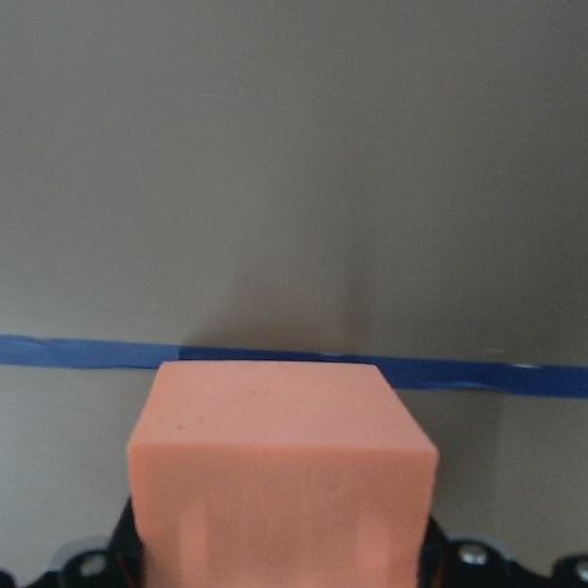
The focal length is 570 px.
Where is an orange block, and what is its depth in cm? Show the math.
Position in the image: (283, 474)
Edge pixels: (130, 474), (434, 474)
Size in pixels = 434 − 130 = 304 px
Physical size ≈ 6.0 cm
Distance = focal length × physical size / size in pixels = 570 × 6.0 / 304 = 11.2 cm
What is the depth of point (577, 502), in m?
0.175
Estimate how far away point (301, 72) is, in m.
0.160
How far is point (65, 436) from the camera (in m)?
0.183
